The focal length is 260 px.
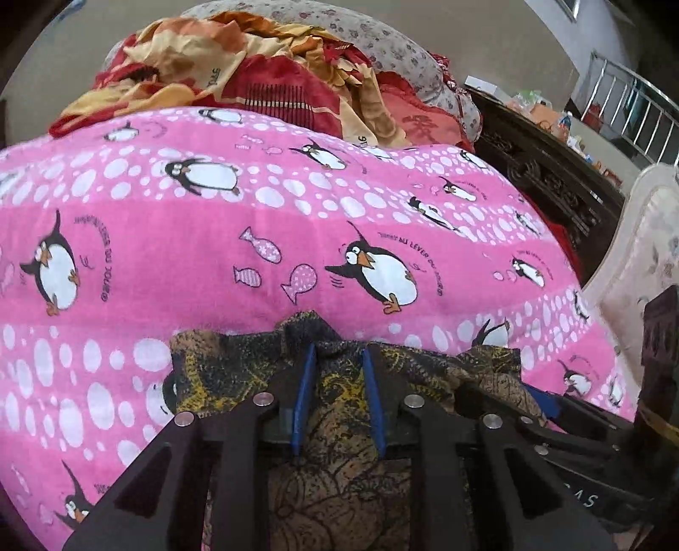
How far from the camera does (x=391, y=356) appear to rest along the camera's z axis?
0.352 ft

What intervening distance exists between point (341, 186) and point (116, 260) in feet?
0.537

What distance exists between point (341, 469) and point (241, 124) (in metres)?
0.284

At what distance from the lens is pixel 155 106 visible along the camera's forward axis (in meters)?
0.177

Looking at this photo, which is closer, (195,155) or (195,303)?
(195,303)

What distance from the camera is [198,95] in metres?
0.216

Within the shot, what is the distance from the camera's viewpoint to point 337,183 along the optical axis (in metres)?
0.196

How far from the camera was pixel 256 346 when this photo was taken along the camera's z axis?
0.098 metres

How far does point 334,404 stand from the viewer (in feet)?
0.293

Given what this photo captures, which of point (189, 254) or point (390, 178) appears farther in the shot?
point (390, 178)

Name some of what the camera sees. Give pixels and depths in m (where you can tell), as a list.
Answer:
- pink penguin blanket [254, 237]: 0.122 m
- small dark garment [220, 365]: 0.087 m
- floral pillow [382, 43]
- dark carved headboard [551, 170]
- pale cushion [649, 237]

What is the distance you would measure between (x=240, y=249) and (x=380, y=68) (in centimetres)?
77.7

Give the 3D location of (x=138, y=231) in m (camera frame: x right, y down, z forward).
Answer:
(-0.096, -0.025, 0.096)

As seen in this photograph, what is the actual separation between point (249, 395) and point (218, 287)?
0.047 m

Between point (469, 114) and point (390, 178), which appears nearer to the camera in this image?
point (390, 178)

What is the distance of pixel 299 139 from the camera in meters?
0.229

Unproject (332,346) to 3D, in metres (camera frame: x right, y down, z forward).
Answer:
(-0.003, 0.027, 0.110)

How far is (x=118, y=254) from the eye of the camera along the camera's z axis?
0.088m
